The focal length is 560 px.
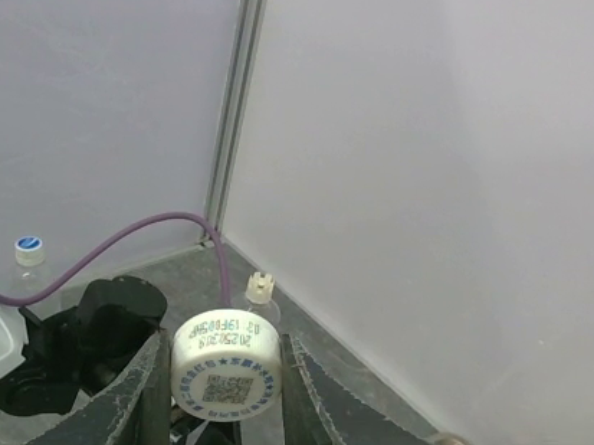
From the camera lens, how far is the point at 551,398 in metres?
0.720

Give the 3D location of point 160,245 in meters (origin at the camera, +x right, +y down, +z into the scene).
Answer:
(-0.263, 0.044, 1.063)

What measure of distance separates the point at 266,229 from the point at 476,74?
462mm

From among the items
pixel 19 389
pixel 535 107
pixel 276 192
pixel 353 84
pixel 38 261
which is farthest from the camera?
pixel 276 192

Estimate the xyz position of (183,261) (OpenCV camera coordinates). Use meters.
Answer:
(-0.206, 0.071, 1.003)

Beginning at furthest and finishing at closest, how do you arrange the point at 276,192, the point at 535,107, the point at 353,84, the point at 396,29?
the point at 276,192, the point at 353,84, the point at 396,29, the point at 535,107

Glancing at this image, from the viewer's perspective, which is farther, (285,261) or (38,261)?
(285,261)

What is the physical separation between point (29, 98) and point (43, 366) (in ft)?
1.463

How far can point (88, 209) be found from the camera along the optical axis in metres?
0.909

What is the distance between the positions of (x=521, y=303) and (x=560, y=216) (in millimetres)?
120

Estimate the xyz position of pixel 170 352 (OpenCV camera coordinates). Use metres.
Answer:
(-0.031, 0.032, 0.133)

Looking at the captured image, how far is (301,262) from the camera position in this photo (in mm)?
991

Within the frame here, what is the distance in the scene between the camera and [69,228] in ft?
2.956

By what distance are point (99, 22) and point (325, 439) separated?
2.633 feet

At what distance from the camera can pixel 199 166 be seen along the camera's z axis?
1.036 metres

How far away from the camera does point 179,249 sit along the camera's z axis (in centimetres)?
105.2

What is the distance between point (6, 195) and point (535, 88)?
70.9cm

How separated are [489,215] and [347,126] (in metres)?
0.249

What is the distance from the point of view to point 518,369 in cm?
74.4

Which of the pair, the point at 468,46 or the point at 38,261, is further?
the point at 468,46

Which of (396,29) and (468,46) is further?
(396,29)

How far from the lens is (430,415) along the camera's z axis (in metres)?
0.832

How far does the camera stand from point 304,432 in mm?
87
